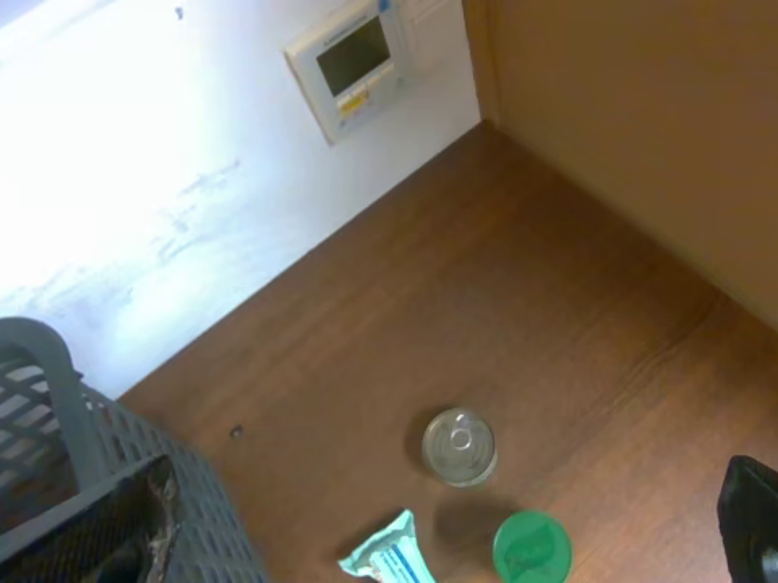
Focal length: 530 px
Prompt: Looking at the image, is the green-lidded jar @ (532, 541) situated on the gripper's left or right?
(A) right
(B) left
Response: (A) right

Prompt: How deep is the green-lidded jar @ (532, 541) relative to the fingertips, in the gripper's pointing direction?
(A) 24.3 in
(B) 15.1 in
(C) 9.4 in
Response: (C) 9.4 in

Prompt: Up or down, and how much, to bring the fingers in line with the green-lidded jar @ (532, 541) in the wrist camera picture?
(A) 11.9 in down
(B) 11.9 in up
Response: (A) 11.9 in down

